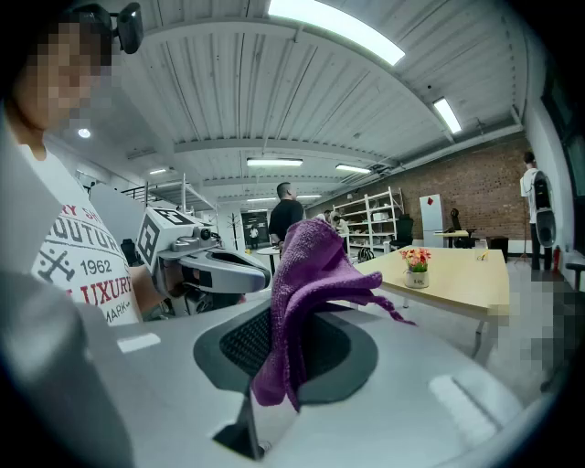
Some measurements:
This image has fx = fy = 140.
- distance from camera to the spot at pixel 306,103: 1.7 metres
- nearest pick (the spot at pixel 293,111, the spot at pixel 415,192): The spot at pixel 293,111
- closer to viewer the spot at pixel 252,289 vs the spot at pixel 330,180: The spot at pixel 252,289
